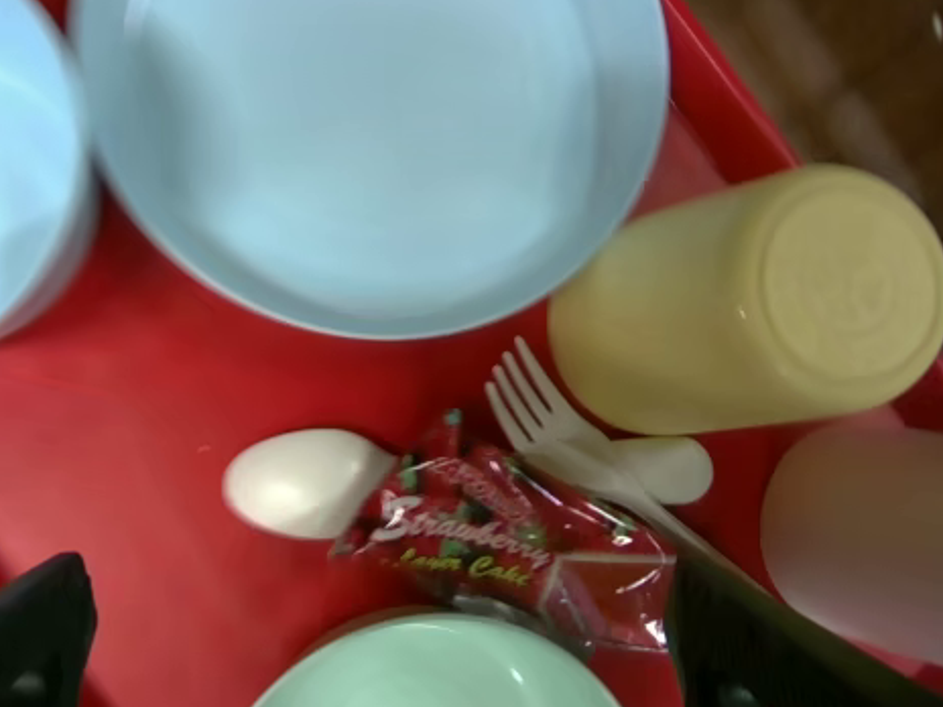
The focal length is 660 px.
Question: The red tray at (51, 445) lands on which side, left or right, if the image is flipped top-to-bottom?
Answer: Left.

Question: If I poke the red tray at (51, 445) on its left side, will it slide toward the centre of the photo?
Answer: Yes.

